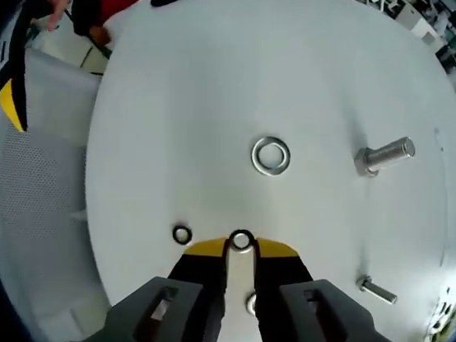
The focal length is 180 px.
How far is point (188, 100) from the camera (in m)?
0.160
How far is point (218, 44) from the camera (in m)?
0.177
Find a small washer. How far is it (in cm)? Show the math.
Pixel: (271, 171)
Edges: (251, 156), (290, 156)
Apparent size = 290 − 251 = 39 px
Real size ≈ 3.4 cm
Depth = focal length × real size / apparent size = 180 × 3.4 / 39 = 15.7 cm
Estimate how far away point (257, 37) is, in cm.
17.9
